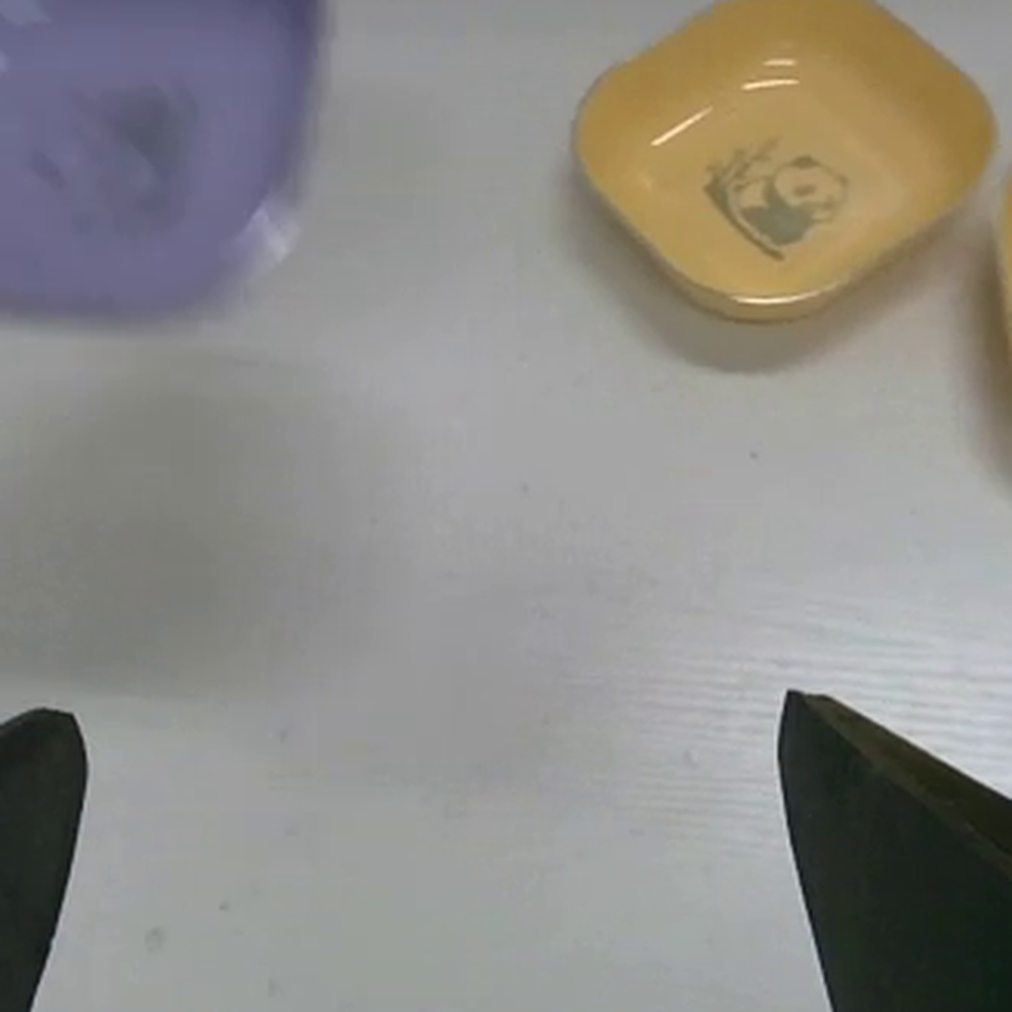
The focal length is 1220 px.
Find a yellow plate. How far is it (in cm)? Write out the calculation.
Location: (791, 134)
Edge pixels: (643, 241), (922, 37)
Apparent size = sqrt((922 - 643)**2 + (241 - 37)**2) = 346 px
Real size ~ 13.6 cm
Depth = focal length * real size / apparent size = 1220 * 13.6 / 346 = 48.0 cm
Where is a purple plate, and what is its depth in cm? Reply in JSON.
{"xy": [100, 57], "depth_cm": 36.3}
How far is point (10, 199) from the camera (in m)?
0.350
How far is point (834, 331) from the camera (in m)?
0.472
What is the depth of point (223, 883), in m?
0.425
